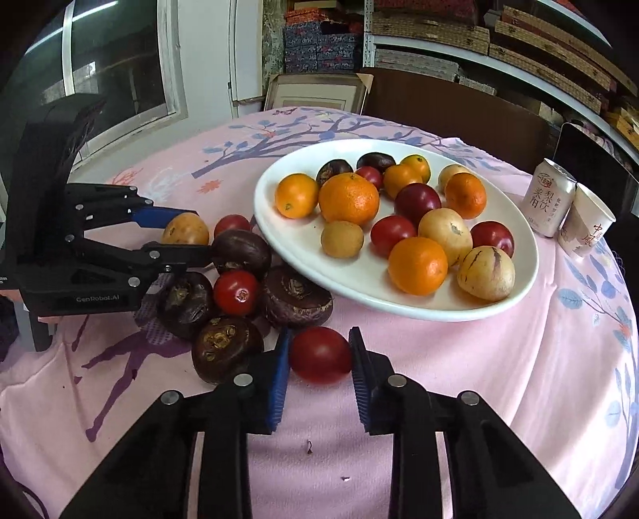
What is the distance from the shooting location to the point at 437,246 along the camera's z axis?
13.5cm

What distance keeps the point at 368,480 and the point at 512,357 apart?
0.401 feet

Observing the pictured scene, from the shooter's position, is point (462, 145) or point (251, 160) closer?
point (251, 160)

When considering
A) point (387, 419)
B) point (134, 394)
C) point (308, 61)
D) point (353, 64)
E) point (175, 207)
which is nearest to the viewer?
point (387, 419)

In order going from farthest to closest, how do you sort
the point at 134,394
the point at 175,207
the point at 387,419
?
1. the point at 175,207
2. the point at 134,394
3. the point at 387,419

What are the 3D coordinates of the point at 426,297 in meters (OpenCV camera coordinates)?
(0.068, 0.016, 0.148)

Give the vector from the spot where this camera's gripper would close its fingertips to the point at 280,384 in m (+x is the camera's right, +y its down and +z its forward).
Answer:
(-0.017, 0.008, -0.039)

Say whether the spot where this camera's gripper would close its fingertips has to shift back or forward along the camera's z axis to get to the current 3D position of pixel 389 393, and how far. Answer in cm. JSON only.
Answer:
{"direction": "back", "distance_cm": 5.4}

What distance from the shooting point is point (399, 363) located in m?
0.129

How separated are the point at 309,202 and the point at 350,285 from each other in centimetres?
7.5

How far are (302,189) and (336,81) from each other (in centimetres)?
116.1

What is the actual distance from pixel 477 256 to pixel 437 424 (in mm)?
103

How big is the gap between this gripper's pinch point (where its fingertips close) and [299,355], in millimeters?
23

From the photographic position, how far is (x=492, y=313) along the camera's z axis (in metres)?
0.110

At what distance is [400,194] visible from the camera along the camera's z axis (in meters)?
0.188

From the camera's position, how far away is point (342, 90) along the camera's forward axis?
0.948 metres

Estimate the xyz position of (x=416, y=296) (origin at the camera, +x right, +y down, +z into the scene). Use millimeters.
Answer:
(61, 15, 148)

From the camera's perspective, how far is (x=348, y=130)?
0.413m

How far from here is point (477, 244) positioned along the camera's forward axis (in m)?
0.154

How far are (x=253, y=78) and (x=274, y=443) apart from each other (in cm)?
164.4

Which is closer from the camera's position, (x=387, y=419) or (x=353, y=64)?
(x=387, y=419)

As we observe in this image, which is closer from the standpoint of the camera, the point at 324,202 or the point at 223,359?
the point at 223,359

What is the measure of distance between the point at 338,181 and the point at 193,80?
135.8 cm

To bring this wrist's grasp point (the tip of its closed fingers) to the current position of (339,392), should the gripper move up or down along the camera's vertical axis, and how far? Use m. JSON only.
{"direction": "down", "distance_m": 0.028}

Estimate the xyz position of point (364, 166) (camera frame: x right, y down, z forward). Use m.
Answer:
(0.043, -0.106, 0.228)

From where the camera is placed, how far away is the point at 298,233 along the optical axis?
0.621 ft

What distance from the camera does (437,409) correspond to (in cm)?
6.8
